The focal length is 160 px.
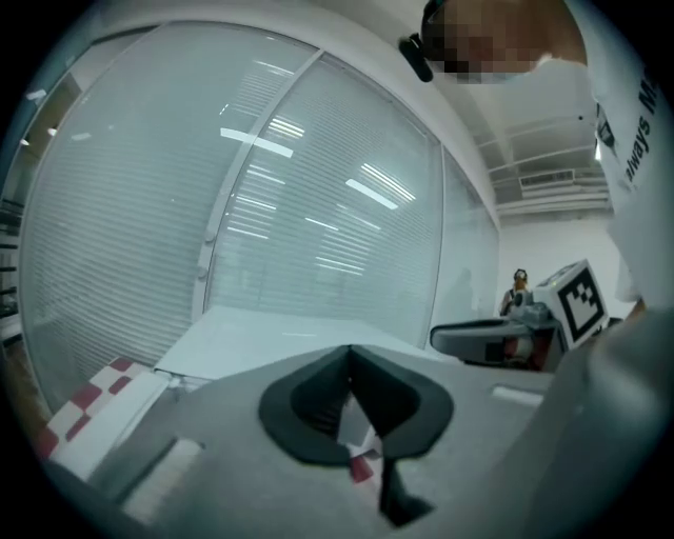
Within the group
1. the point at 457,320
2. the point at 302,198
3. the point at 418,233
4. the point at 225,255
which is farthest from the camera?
the point at 457,320

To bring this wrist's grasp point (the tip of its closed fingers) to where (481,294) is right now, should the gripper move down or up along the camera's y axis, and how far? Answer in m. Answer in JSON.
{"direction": "down", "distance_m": 0.285}

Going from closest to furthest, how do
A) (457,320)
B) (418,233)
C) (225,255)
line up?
(225,255) < (418,233) < (457,320)

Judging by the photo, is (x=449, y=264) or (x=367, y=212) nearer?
(x=367, y=212)

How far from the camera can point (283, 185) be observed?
51.3 centimetres

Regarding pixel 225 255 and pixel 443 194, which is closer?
pixel 225 255

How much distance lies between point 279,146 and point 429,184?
0.999m

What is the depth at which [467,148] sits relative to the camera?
146.4 cm

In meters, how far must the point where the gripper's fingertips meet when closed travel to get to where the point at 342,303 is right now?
0.534

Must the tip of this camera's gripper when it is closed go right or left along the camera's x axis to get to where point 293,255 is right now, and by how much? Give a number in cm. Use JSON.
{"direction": "left", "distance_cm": 16.5}

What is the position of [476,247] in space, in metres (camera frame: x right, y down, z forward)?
(1.553, -0.225, 1.460)

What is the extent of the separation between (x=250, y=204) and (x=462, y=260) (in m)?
1.632

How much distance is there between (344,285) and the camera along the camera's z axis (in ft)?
2.099

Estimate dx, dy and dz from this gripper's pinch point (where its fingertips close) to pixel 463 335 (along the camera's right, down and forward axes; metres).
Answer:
(0.113, 0.012, 0.013)

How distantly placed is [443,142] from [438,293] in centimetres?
143.1

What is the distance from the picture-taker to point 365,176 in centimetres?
69.9

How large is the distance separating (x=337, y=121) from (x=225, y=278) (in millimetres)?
849

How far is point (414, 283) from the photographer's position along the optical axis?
0.869 metres

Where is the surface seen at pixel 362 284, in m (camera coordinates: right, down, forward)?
(0.104, 0.074, 0.686)

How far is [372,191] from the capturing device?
2.348ft

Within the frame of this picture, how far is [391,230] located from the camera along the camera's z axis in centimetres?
77.4

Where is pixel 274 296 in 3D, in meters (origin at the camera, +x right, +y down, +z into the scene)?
(-0.214, 0.095, 0.501)

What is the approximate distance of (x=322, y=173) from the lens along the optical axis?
1.933ft

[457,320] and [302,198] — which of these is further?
[457,320]

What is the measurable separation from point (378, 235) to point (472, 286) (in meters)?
1.442

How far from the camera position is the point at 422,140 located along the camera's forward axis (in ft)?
3.205

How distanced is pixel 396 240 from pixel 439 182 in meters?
0.774
